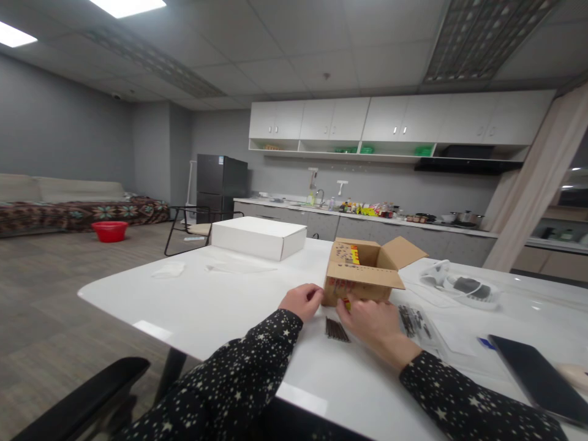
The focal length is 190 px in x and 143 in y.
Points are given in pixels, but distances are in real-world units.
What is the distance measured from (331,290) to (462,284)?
0.428 metres

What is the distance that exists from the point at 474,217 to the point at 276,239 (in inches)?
106.53

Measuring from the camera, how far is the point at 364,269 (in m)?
0.392

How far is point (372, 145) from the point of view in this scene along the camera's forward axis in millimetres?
2371

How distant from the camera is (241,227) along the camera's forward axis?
2.649ft

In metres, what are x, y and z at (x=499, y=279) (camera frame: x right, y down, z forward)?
(0.789, 0.303, 0.646)

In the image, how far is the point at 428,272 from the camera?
2.127 ft

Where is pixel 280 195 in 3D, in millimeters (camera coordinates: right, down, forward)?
(-214, -548, 3259)

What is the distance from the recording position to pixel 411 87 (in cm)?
186.4

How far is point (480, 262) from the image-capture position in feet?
6.322

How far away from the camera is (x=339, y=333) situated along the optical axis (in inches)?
14.64

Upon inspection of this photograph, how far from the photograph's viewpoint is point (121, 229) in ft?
9.501

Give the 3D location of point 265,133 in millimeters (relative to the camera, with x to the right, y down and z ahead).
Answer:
(-384, -1643, 2831)

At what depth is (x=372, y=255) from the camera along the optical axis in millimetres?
606
